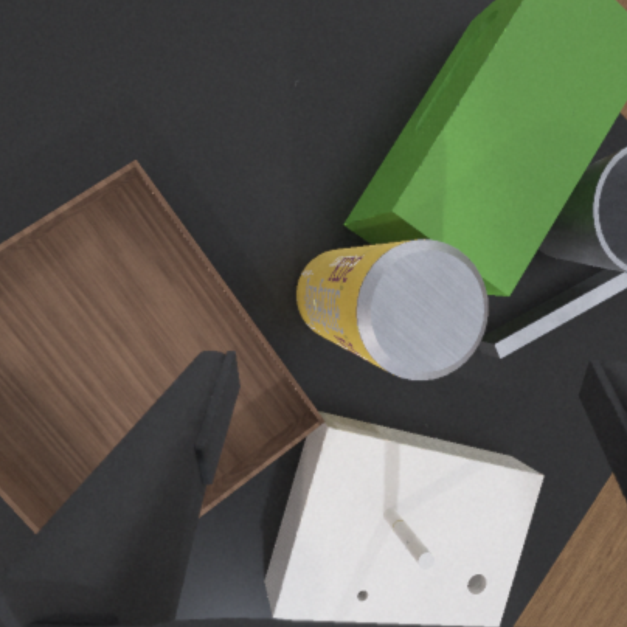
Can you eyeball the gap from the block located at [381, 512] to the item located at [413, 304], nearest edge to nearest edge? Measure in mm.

Approximately 44 millimetres.

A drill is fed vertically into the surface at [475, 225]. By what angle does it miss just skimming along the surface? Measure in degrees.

Approximately 90°.

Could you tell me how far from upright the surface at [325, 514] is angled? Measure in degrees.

Approximately 90°.

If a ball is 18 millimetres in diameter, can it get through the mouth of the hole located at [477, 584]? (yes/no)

No.

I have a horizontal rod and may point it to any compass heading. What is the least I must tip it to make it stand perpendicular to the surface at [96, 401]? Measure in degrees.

Approximately 90°.

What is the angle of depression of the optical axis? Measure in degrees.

Approximately 77°.

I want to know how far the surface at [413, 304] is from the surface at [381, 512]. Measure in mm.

Approximately 158 millimetres.

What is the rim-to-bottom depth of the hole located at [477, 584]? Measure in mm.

Approximately 8 millimetres.

